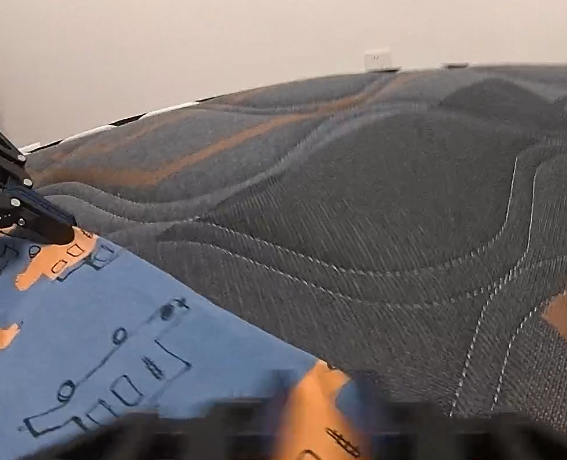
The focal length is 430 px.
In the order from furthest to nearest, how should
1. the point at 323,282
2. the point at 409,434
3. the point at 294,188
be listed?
the point at 294,188, the point at 323,282, the point at 409,434

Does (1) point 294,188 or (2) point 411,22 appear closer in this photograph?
(1) point 294,188

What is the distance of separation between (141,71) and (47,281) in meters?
1.307

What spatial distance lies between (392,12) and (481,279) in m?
1.424

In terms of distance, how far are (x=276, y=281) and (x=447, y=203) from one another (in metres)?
0.141

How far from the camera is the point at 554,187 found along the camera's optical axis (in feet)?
0.978

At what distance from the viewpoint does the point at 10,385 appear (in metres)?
0.194

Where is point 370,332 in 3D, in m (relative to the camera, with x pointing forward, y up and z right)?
(0.209, -0.052, 0.044)

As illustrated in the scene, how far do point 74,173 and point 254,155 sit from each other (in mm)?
196

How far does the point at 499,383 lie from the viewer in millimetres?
173

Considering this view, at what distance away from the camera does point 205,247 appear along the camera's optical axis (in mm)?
282

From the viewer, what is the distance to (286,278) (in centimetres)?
24.9

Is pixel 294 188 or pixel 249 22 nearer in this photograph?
pixel 294 188

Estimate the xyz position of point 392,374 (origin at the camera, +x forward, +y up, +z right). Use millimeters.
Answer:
(187, -67, 51)

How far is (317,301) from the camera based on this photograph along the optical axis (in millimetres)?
231

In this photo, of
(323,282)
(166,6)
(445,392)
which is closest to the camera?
(445,392)

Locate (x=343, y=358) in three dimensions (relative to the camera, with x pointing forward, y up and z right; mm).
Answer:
(197, -61, 29)

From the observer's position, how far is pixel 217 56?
4.556 feet

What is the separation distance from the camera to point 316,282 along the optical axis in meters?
0.244

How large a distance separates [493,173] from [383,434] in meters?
0.308

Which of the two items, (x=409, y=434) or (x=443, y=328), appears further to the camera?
(x=443, y=328)

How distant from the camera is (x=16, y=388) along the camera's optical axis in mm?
193

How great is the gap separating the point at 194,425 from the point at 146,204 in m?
0.280
